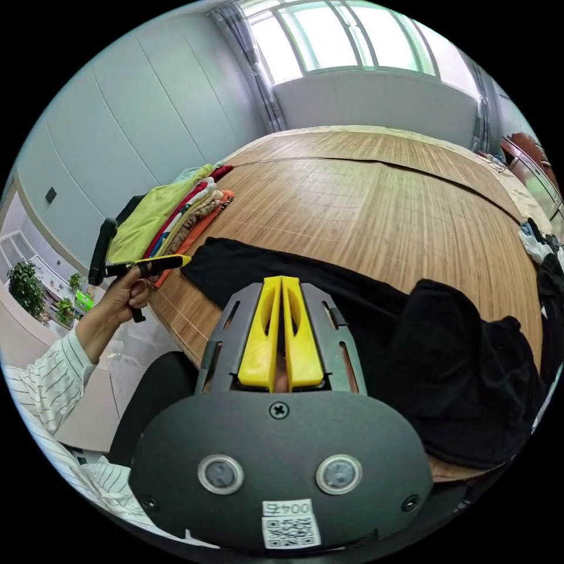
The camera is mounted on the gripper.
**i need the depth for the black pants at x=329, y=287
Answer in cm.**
28.4 centimetres

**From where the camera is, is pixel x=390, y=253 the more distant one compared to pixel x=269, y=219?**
No

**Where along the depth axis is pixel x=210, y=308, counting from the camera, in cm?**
33.2 centimetres

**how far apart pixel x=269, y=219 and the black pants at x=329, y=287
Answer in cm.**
27.0 centimetres

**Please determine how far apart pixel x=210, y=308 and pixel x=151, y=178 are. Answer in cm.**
172.7 centimetres

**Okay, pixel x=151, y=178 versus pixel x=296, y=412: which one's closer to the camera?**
Pixel x=296, y=412

